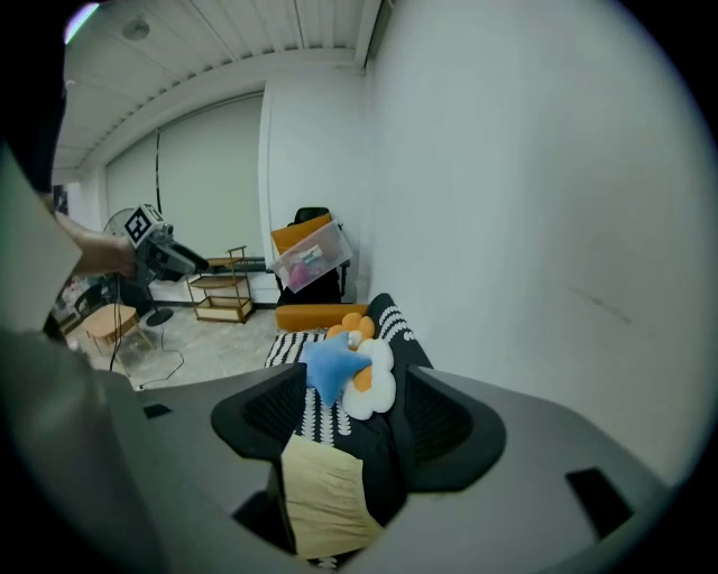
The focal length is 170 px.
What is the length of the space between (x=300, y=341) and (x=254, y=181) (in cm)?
159.7

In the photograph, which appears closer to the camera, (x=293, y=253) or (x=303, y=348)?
(x=303, y=348)

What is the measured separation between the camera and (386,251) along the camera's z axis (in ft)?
3.256

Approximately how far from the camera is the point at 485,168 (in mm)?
265

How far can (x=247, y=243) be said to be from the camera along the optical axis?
160.9 centimetres

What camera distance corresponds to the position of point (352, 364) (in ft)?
2.104

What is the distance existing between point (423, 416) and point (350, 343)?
80.6cm

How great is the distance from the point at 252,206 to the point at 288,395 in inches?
76.60

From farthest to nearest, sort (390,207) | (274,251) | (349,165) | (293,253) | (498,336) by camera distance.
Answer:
(274,251) → (349,165) → (293,253) → (390,207) → (498,336)

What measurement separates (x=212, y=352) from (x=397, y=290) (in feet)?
5.588

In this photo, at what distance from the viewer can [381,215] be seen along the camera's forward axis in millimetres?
1079

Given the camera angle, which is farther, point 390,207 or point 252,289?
point 252,289

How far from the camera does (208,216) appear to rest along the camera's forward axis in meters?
1.435

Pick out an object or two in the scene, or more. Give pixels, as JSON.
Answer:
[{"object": "shorts", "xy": [320, 493]}]

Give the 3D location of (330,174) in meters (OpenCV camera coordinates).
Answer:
(-0.274, -1.009, 1.388)

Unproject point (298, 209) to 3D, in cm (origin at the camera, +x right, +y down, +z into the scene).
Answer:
(-58.0, -71.1, 148.0)

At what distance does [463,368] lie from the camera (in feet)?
1.134

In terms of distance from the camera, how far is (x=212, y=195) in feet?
4.468
